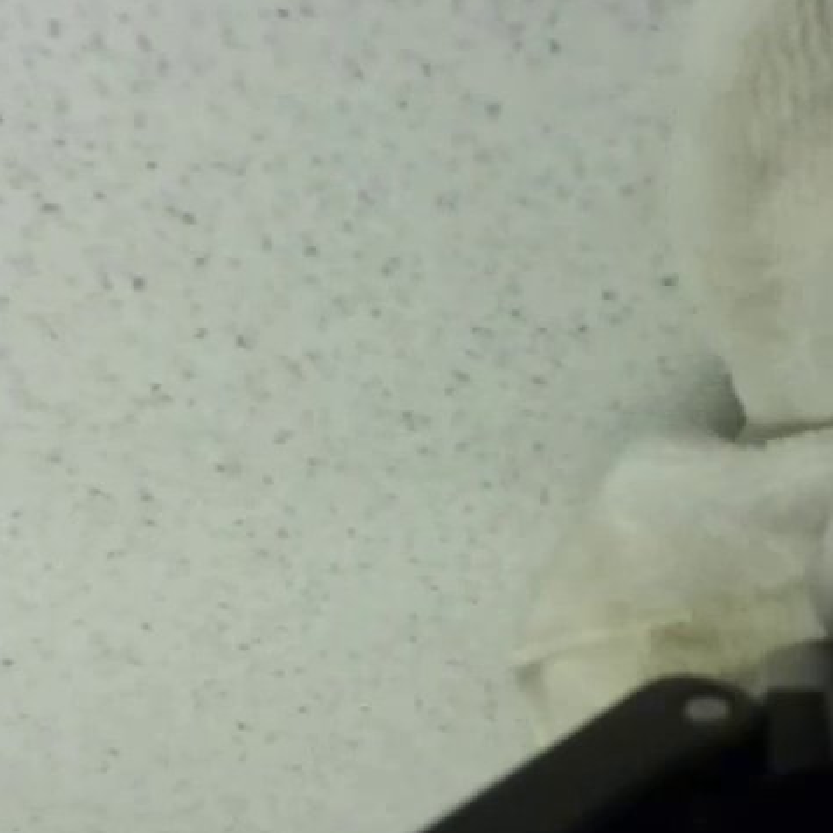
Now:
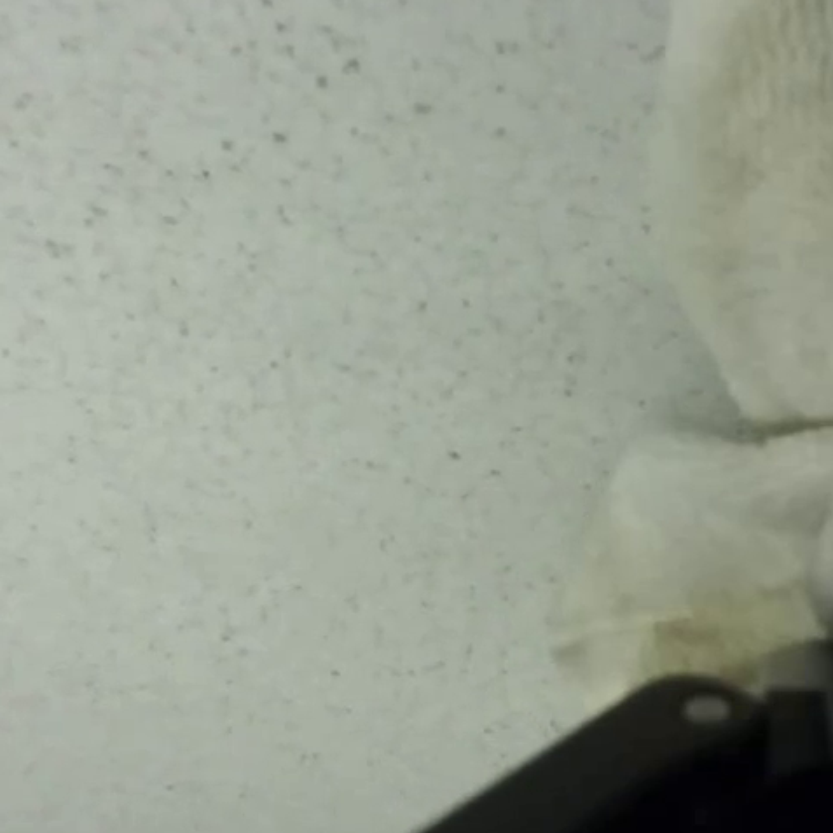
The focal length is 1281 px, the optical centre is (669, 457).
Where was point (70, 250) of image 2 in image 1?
[430, 426]
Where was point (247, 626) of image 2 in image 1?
hidden
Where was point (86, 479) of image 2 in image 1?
[428, 660]
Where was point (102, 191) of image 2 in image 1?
[469, 362]
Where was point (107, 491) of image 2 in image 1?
[450, 671]
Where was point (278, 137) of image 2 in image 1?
[667, 289]
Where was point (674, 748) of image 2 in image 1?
on the gripper
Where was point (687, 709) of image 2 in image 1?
on the gripper
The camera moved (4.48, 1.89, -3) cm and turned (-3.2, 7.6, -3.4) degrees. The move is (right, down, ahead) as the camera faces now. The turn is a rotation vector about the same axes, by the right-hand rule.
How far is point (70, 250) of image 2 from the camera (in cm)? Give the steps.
Same point in image 1: (430, 426)
Lens distortion: small
With the camera's turn undone = (430, 426) rotated by (3.2, -7.6, 3.4) degrees = (252, 332)
Shift in x = 252 - 70 = 182 px
Pixels from centre = 252 - 669 = -417 px
Depth = (focal length × move right - pixels from centre × move ahead) / shift = (1281 × 4.48 - (-417) × (-3)) / 182 = (5738.88 - 1251) / 182 = 4487.88 / 182 = 24.7 cm
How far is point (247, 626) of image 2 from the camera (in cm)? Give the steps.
Same point in image 1: hidden, so can't triangulate
Estimated depth ≈ 33.0 cm
